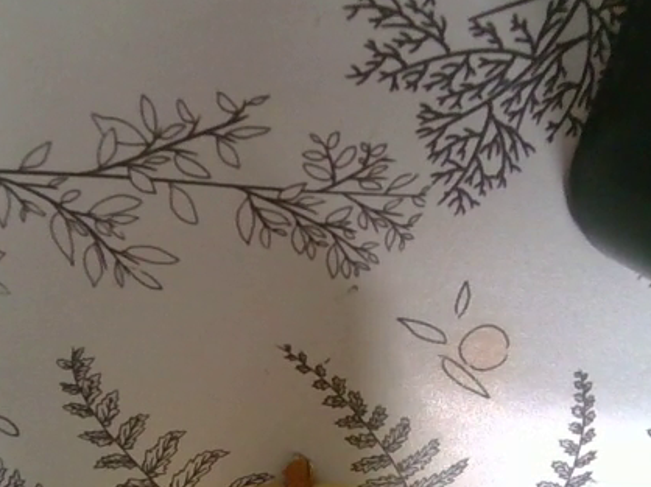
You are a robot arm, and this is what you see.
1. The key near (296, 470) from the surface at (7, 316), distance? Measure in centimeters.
4.6
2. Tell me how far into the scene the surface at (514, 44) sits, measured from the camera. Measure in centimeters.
7.4
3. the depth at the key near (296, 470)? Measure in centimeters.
8.7
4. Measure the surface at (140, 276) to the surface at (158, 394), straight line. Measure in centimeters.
1.7
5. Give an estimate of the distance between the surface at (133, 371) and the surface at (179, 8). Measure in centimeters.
4.6
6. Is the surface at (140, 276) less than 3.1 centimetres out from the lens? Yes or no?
no
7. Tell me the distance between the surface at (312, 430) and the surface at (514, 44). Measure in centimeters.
5.7
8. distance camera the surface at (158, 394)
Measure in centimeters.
8.1
